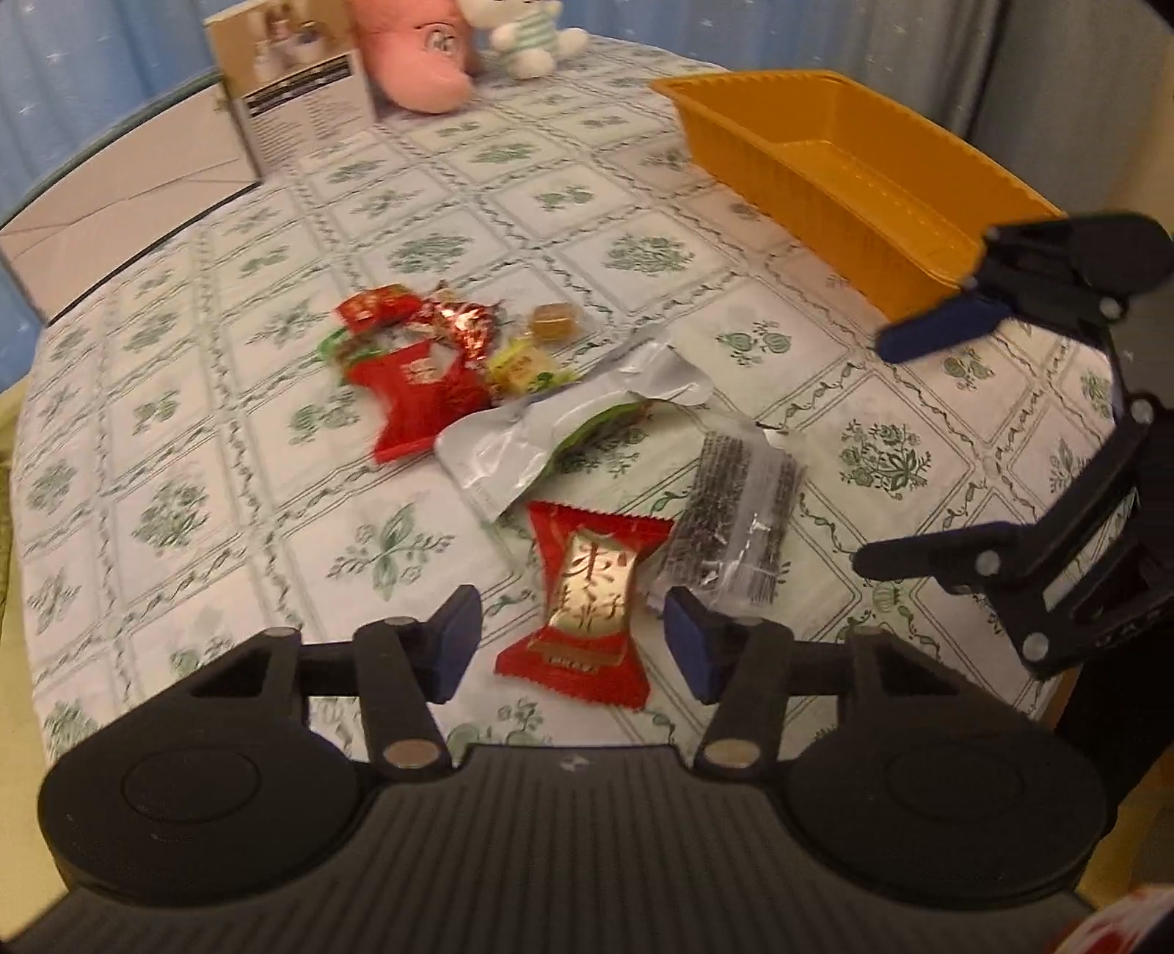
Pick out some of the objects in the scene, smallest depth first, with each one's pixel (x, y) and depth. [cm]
- red candy packet: [585, 650]; 16.9 cm
- clear plastic snack packet: [725, 544]; 18.7 cm
- red candy packet: [419, 399]; 22.9 cm
- yellow wrapped candy: [520, 368]; 25.0 cm
- yellow wrapped candy: [557, 323]; 26.1 cm
- red candy packet: [470, 327]; 26.7 cm
- red candy packet: [368, 310]; 27.3 cm
- orange plastic tray: [899, 205]; 34.9 cm
- cardboard box: [294, 77]; 37.9 cm
- pink plush toy: [423, 54]; 42.5 cm
- white plush toy: [525, 32]; 45.3 cm

